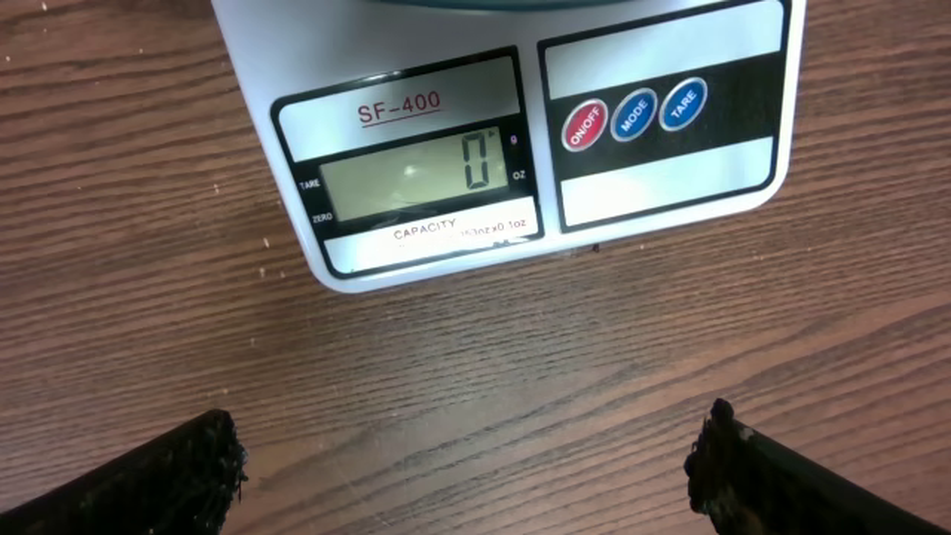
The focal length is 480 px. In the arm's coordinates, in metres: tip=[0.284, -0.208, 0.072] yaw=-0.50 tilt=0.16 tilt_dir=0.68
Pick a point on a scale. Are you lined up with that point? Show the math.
Scale: pixel (486, 138)
Where the gripper would land: (460, 294)
Gap right in the picture: about 0.007 m
Gap up in the picture: about 0.055 m
Picture right, in the arm's axes = (cos(yaw), sin(yaw)) = (cos(-0.50), sin(-0.50)) = (0.878, -0.479)
Picture up, in the arm's axes = (-sin(yaw), cos(yaw)) = (0.479, 0.878)
Move = gap right * picture right + gap up * picture up = 0.007 * (0.878, -0.479) + 0.055 * (0.479, 0.878) = (0.032, 0.045) m
Target = tip + move = (0.284, -0.208) + (0.032, 0.045) = (0.316, -0.163) m
Distance to move = sqrt(0.032^2 + 0.045^2) = 0.055 m
Lined up (within 0.02 m)? 0.055 >= 0.02, so no
